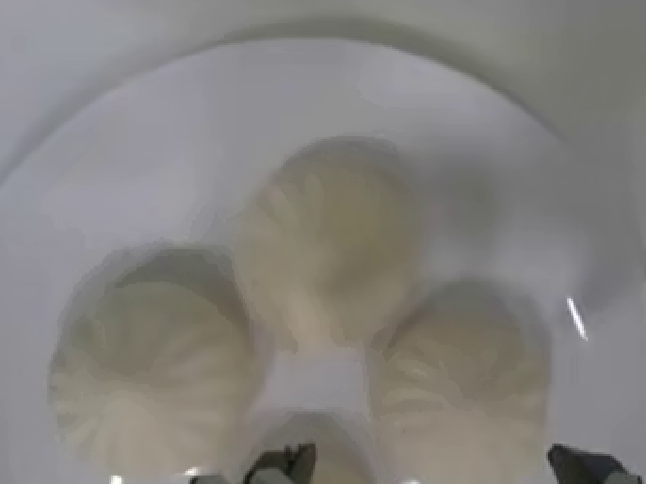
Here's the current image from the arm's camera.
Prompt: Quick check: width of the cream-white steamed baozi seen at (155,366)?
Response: 76 millimetres

